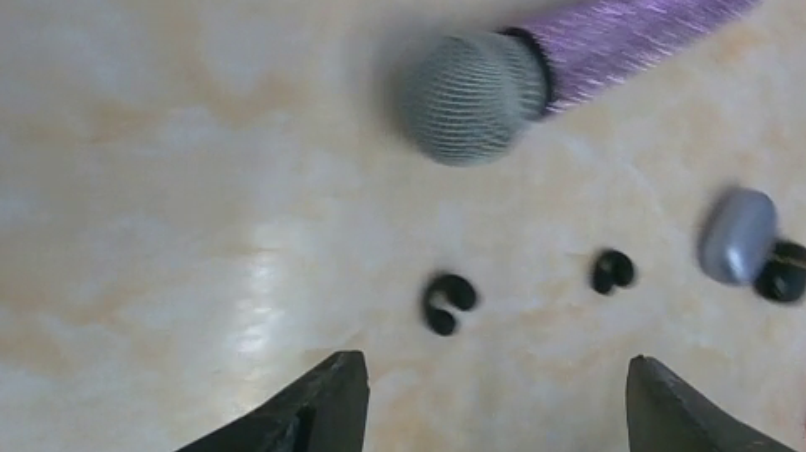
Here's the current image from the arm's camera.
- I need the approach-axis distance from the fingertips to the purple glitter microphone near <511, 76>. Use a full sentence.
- The forward distance from the fingertips along the tool axis to the purple glitter microphone near <511, 76> is 0.146 meters.
